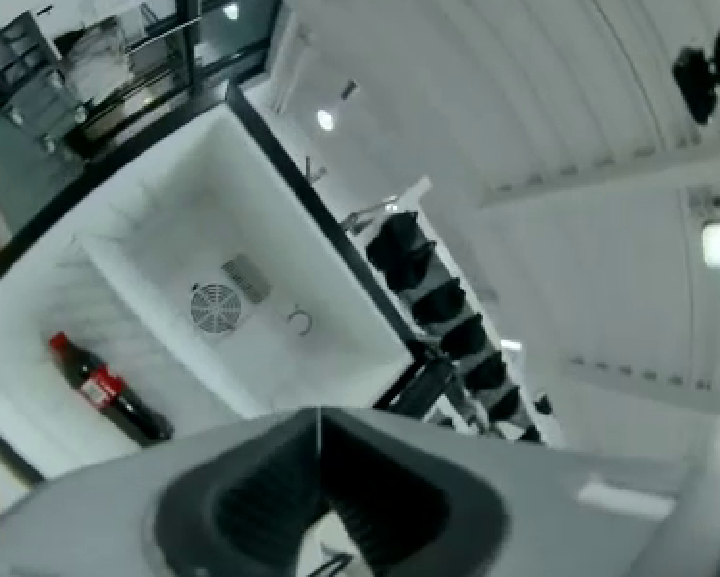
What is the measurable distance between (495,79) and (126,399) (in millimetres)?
2390

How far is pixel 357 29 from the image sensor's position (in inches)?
72.63

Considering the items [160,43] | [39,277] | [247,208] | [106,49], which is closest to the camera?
[39,277]

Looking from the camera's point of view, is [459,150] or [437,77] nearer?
[437,77]

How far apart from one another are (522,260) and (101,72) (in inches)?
208.38

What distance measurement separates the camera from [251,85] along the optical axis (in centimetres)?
507.5

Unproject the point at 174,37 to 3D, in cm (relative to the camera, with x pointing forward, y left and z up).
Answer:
(288.8, 264.9, 382.5)

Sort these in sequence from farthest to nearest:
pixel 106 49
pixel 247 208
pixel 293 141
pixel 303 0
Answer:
pixel 293 141 > pixel 106 49 > pixel 303 0 > pixel 247 208

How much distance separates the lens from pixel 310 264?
397 millimetres

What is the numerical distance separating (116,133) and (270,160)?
17.073 feet

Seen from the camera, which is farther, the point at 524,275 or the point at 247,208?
the point at 524,275

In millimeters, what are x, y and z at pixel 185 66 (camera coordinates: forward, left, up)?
(3510, 2793, 3768)

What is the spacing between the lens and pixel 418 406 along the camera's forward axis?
0.382 meters

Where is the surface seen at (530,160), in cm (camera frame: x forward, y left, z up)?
(190.3, -126.0, 89.3)

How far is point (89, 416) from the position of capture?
1.025ft

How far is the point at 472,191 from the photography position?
245.8cm

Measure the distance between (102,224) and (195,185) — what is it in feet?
0.585

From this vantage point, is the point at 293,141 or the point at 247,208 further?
the point at 293,141

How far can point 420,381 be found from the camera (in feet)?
1.309

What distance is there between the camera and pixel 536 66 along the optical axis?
4.523 ft

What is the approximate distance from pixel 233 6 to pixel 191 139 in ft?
18.374

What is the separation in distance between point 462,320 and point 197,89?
19.093ft

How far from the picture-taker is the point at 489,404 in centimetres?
189.4
